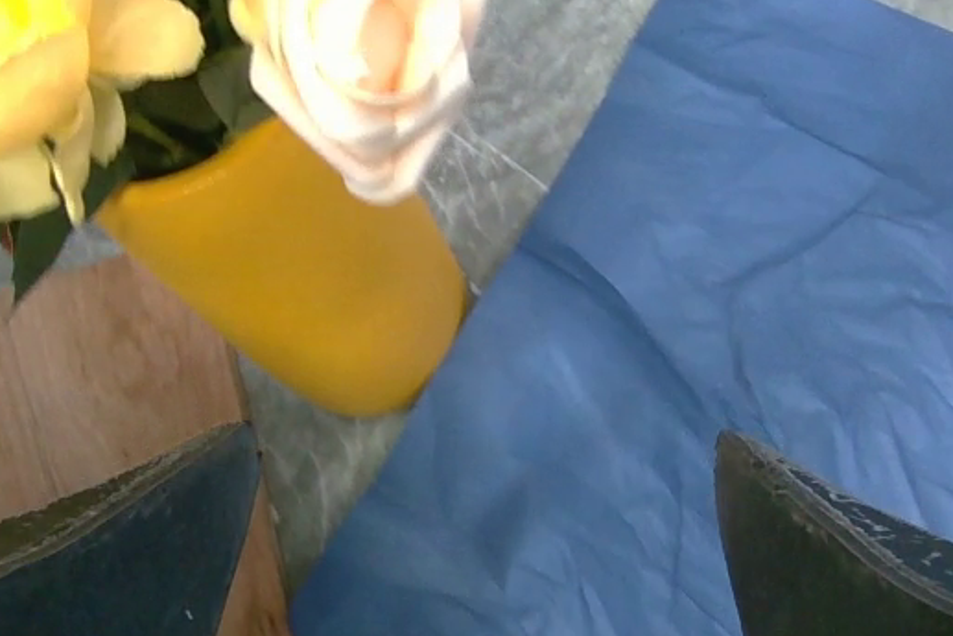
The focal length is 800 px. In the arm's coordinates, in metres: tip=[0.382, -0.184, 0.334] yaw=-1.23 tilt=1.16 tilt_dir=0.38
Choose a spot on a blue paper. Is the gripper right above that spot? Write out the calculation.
Blue paper: at (894, 255)
Where the gripper would land: (541, 529)
Gap right in the picture ≈ 0.210 m
Gap up in the picture ≈ 0.163 m
Picture right, in the arm's axes = (cos(yaw), sin(yaw)) = (cos(-1.23), sin(-1.23)) = (0.334, -0.942)
Picture up, in the arm's axes = (-sin(yaw), cos(yaw)) = (0.942, 0.334)
Move = gap right × picture right + gap up × picture up = 0.210 × (0.334, -0.942) + 0.163 × (0.942, 0.334) = (0.224, -0.143) m
Goal = tip + move = (0.382, -0.184) + (0.224, -0.143) = (0.606, -0.327) m
Distance to move = √(0.224² + (-0.143)²) = 0.266 m
Lined up (within 0.02 m)? 0.266 ≥ 0.02, so no
